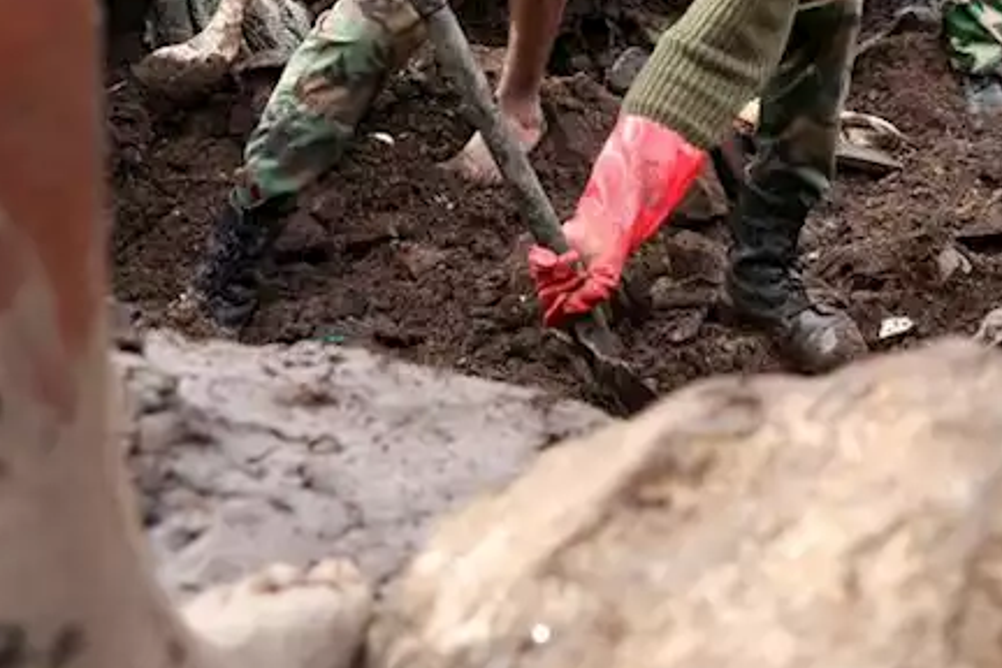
The military boot @ (785, 288) less wide than 0.06 metres? Answer yes or no. -> no
What's the z-distance of the military boot @ (785, 288) from the camera? -> ~3.36 metres
Could you tell me how long the red rubber glove @ (615, 216) is in the real world? -> ~0.29 metres
Distance of the red rubber glove @ (615, 216) from the lens? -> ~3.09 metres
